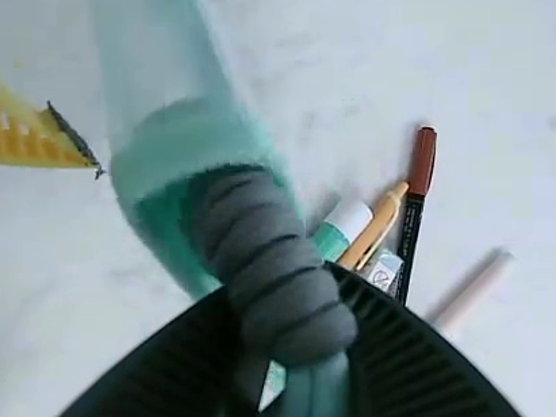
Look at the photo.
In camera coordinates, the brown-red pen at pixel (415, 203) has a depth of 35.3 cm.
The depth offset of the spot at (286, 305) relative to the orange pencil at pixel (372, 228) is -23.1 cm.
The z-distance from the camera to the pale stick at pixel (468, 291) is 37.1 cm.
